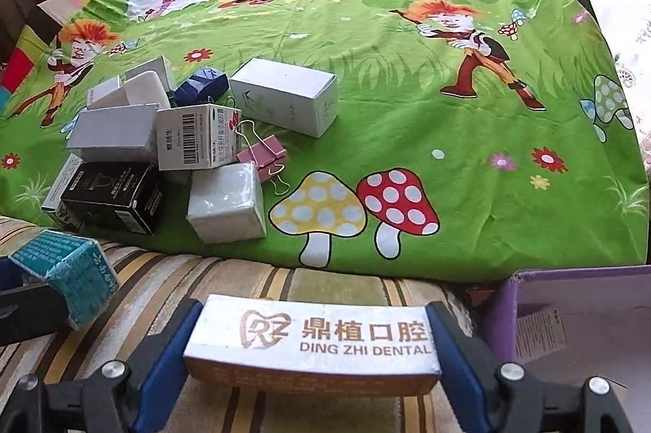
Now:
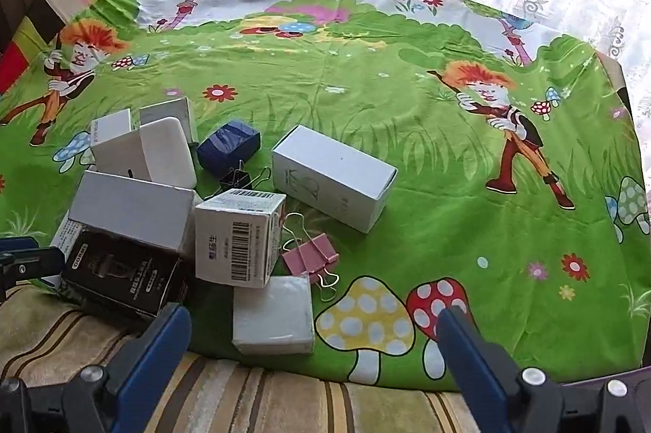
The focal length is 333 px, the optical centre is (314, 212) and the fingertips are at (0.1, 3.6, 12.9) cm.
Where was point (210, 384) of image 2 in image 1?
[163, 267]
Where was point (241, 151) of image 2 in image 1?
[210, 89]
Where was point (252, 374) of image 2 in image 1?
[205, 260]
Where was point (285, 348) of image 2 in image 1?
[233, 223]
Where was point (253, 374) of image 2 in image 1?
[206, 260]
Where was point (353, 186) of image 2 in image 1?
[295, 92]
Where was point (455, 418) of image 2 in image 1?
[406, 289]
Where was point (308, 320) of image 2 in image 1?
[253, 197]
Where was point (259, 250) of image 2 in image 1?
[203, 135]
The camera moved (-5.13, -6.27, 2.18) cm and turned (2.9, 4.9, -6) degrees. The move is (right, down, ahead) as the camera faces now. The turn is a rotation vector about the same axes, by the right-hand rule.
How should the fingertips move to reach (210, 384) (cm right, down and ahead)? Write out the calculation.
Same point in image 1: (163, 267)
Lens distortion: too large to triangulate
Depth ≈ 15.1 cm
Right of the camera ≈ -5.5 cm
Down from the camera ≈ 9.0 cm
From the fingertips = (right, down, depth) - fingertips = (-5.5, 9.0, 15.1) - (0.1, 3.6, 12.9) = (-5.6, 5.4, 2.2) cm
If I closed now, would that point be between the fingertips? no
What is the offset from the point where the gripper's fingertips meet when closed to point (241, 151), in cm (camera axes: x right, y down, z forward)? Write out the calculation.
Same point in image 1: (210, 89)
Lens distortion: too large to triangulate
Depth ≈ 26.5 cm
Right of the camera ≈ -6.0 cm
Down from the camera ≈ -5.1 cm
From the fingertips = (right, down, depth) - fingertips = (-6.0, -5.1, 26.5) - (0.1, 3.6, 12.9) = (-6.1, -8.7, 13.6) cm
If I closed now, would that point be between the fingertips? no
